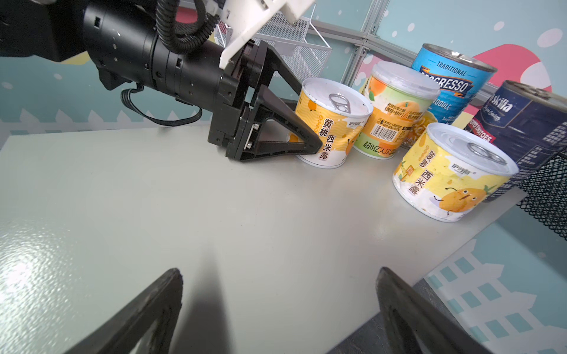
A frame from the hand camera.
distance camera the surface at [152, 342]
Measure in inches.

3 inches.

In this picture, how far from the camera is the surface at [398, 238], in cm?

Around 17 centimetres.

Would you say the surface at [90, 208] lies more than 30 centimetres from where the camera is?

no

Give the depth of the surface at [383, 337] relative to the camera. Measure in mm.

427 millimetres or so.

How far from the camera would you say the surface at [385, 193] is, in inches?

8 inches or so.

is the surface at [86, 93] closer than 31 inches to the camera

yes

